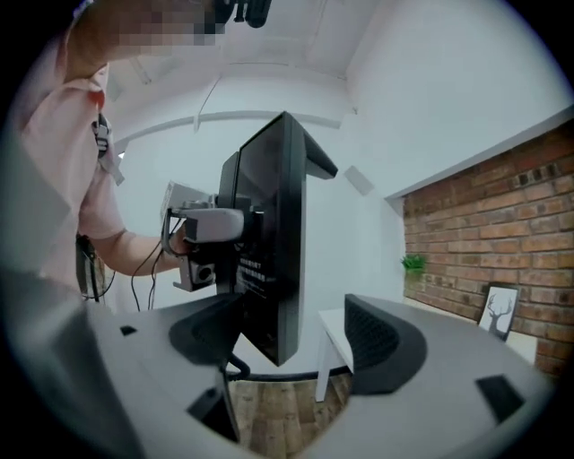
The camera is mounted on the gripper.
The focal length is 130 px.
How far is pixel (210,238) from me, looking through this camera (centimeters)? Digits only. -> 11.3
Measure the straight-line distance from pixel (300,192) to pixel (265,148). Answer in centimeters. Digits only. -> 5.2
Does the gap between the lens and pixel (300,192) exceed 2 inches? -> yes
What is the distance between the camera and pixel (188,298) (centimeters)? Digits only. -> 71.8
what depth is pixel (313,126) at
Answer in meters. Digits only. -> 0.984
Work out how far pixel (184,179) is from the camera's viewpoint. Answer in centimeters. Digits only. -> 84.7
